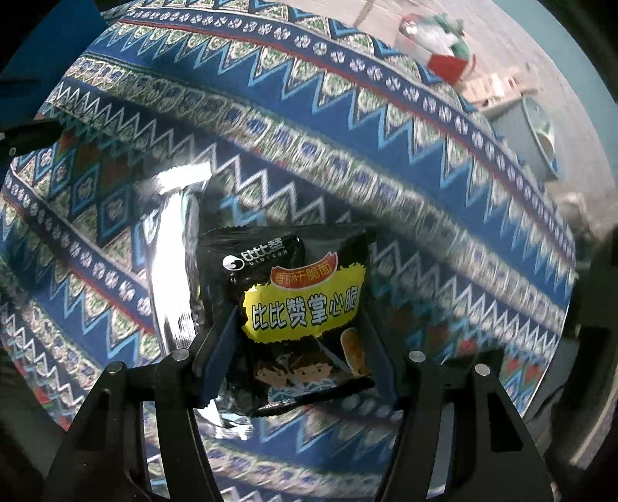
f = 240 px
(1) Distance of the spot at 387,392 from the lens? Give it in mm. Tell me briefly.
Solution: Roughly 65 millimeters.
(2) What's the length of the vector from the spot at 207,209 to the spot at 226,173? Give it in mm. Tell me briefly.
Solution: Around 22 millimeters, point to point.
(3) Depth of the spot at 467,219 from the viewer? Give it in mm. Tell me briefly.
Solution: Its depth is about 131 millimeters.
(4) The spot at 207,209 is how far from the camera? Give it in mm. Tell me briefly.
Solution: Somewhere near 121 millimeters.
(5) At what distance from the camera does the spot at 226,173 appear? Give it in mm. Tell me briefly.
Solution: Estimated at 122 millimeters.
